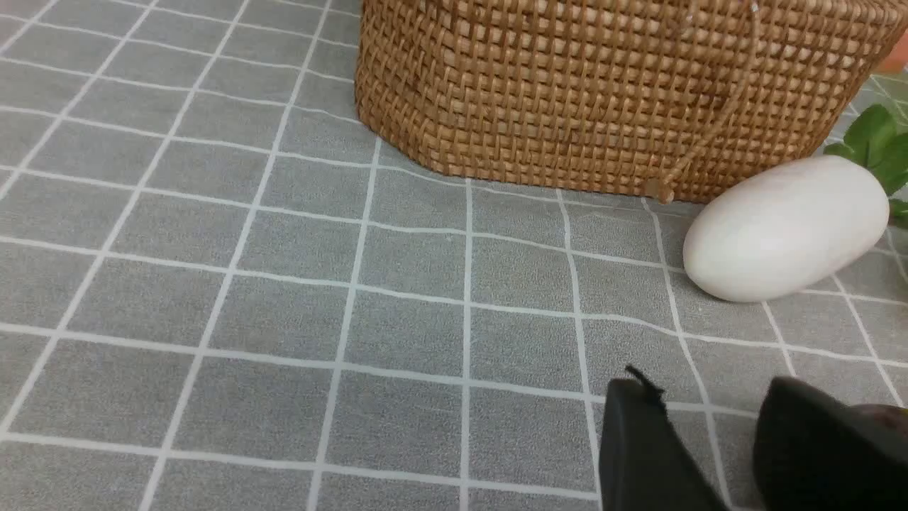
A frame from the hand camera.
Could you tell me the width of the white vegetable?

5.5 cm

